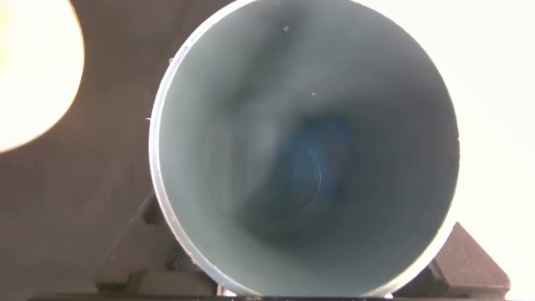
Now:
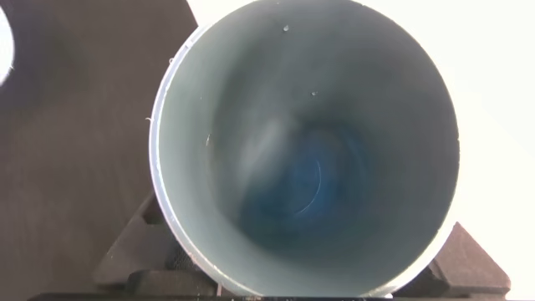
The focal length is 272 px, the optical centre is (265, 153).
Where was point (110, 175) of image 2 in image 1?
out of view
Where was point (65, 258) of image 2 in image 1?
out of view
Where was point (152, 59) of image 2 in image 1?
out of view
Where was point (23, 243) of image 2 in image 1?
out of view
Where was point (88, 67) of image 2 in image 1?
out of view
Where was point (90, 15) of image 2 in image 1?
out of view
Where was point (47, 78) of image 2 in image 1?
out of view
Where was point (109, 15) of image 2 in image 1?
out of view
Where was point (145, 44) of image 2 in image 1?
out of view
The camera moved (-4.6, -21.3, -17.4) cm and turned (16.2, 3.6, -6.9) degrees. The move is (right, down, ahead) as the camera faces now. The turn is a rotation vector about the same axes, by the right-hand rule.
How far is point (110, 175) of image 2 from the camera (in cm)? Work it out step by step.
In image 1: out of view, so can't triangulate
Depth ≈ 28.0 cm
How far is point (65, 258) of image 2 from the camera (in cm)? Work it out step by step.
In image 1: out of view, so can't triangulate
Depth ≈ 24.9 cm
